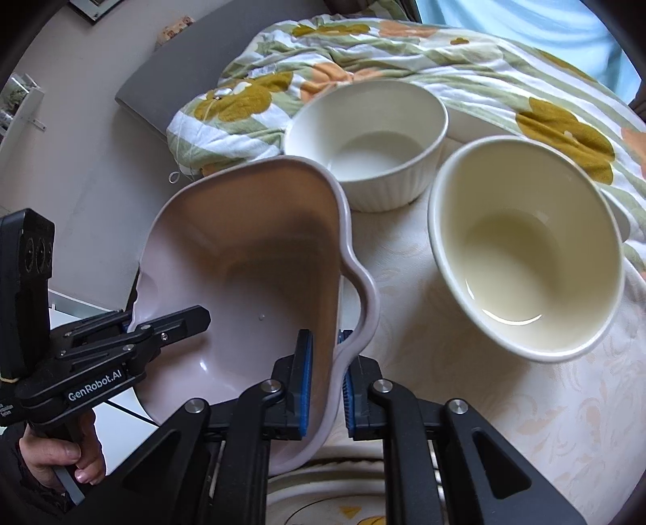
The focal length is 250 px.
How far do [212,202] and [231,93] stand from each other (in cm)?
67.5

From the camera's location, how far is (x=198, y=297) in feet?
0.549

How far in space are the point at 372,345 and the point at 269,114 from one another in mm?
624

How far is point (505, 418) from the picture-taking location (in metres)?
0.095

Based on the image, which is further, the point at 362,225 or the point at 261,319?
the point at 362,225

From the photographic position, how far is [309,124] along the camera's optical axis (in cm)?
16.7

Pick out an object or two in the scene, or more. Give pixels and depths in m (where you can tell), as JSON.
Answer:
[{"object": "floral blanket", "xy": [505, 69]}, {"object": "white ribbed bowl", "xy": [372, 150], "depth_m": 0.174}, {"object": "cream bowl", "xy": [525, 250], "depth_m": 0.114}, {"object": "table", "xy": [525, 404]}, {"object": "pale pink baking dish", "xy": [250, 263], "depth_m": 0.161}, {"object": "patterned plate", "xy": [323, 493]}]

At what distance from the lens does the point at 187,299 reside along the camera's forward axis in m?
0.165

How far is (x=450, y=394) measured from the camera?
11.3 cm

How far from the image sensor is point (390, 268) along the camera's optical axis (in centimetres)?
14.8

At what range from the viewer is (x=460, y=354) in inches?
4.64

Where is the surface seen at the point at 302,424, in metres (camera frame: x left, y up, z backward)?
(0.006, -0.043, -0.062)

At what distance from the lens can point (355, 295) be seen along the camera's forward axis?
14.4cm

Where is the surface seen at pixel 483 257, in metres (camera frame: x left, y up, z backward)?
(-0.096, 0.011, -0.125)

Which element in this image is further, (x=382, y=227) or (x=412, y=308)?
(x=382, y=227)

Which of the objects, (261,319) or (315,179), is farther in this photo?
(261,319)

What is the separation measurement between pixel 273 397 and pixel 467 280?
0.119m

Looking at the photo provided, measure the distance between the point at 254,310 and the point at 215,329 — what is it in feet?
0.125
